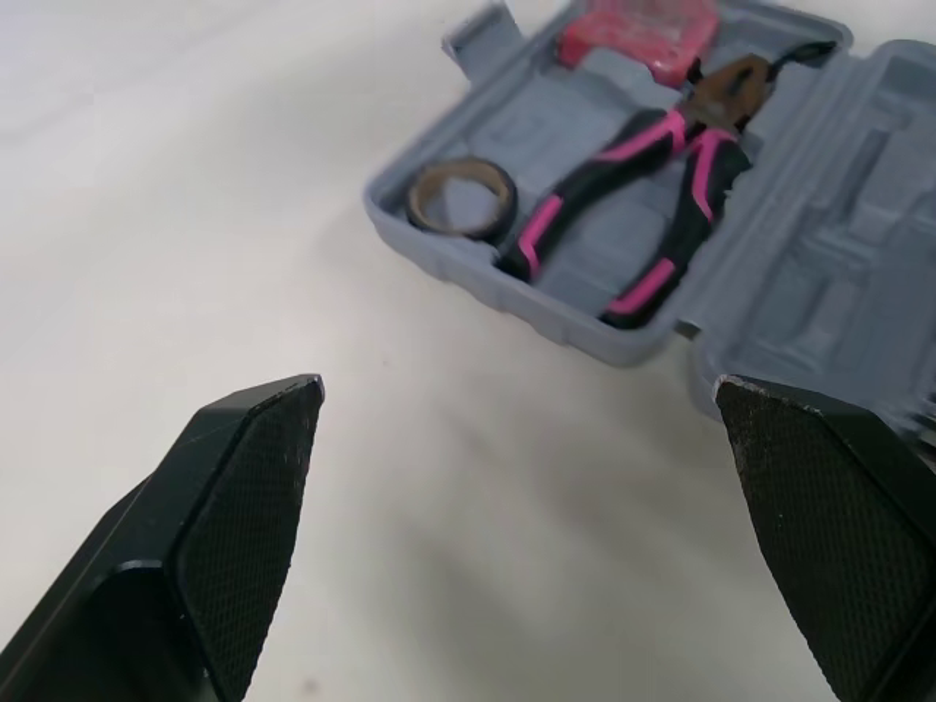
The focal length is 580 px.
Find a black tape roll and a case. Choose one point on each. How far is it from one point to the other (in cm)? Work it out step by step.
Black tape roll: pixel (478, 171), depth ≈ 22.2 cm
Case: pixel (808, 293), depth ≈ 18.6 cm
Difference in the image plane ≈ 11.8 cm
Depth difference = 22.2 − 18.6 = 3.6 cm
Straight-line distance = √(difference in the image plane² + depth difference²) = √(11.8² + 3.6²) = 12.3 cm
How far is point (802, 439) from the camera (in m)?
0.076
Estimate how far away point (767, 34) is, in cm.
26.6
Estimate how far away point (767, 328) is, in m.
0.180
